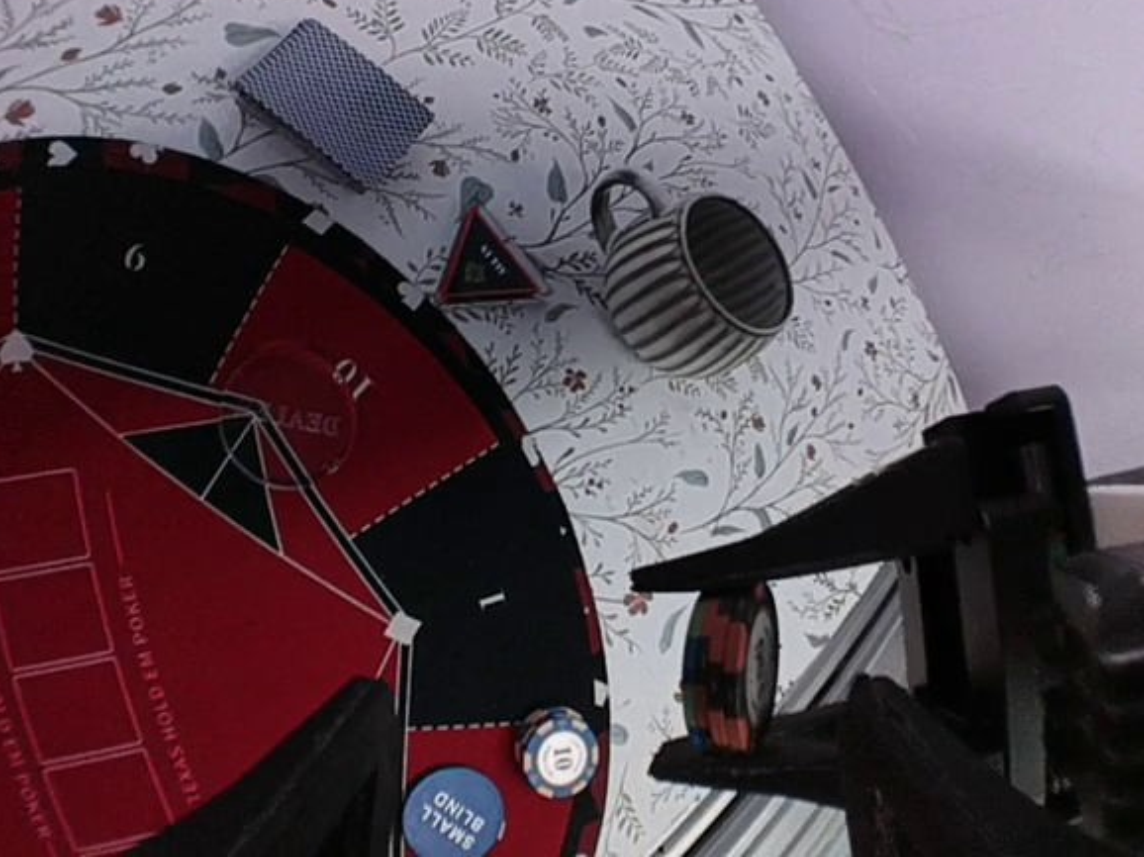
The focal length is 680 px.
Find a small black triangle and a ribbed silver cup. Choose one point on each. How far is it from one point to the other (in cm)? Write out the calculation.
Small black triangle: at (487, 268), depth ≈ 34.1 cm
Ribbed silver cup: at (693, 285), depth ≈ 32.6 cm
Gap in the image plane ≈ 10.5 cm
Depth gap = 34.1 - 32.6 = 1.5 cm
Distance = √(gap in the image plane² + depth gap²) = √(10.5² + 1.5²) = 10.6 cm
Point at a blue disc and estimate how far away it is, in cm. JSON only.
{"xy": [450, 816], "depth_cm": 24.5}
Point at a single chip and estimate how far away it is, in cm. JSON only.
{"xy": [559, 757], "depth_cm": 27.4}
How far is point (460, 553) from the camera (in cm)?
29.2
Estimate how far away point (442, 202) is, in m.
0.343
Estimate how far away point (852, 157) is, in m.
0.701
